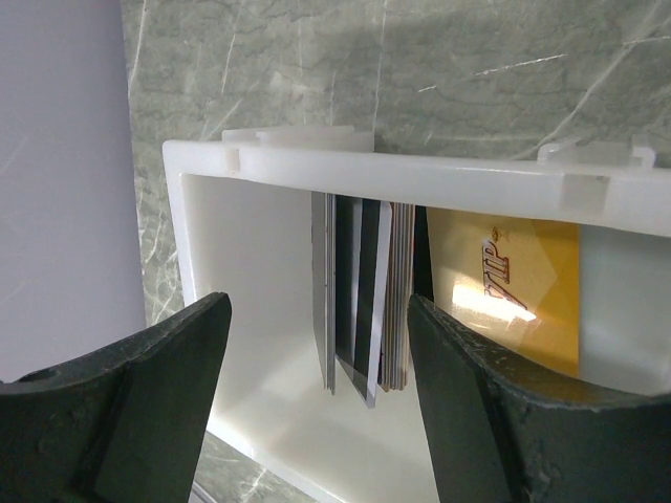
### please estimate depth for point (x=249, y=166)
4.8 in.

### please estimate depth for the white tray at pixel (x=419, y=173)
3.6 in.

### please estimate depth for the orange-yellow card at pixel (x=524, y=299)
5.5 in.

